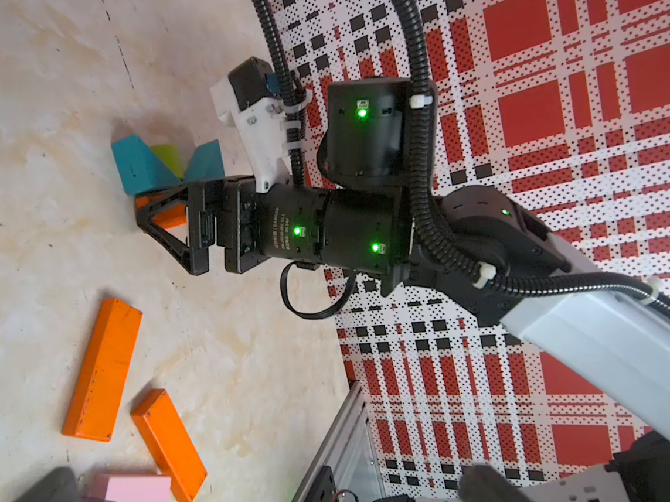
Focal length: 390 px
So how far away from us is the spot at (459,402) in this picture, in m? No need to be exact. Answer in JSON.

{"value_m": 0.70}

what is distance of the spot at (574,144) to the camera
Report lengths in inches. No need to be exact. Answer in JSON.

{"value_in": 23}

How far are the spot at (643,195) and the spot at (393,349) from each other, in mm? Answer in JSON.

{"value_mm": 391}

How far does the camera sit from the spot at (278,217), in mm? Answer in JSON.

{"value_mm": 297}

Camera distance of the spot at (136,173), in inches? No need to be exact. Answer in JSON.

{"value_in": 12}

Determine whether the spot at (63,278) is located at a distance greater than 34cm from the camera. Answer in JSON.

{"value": false}

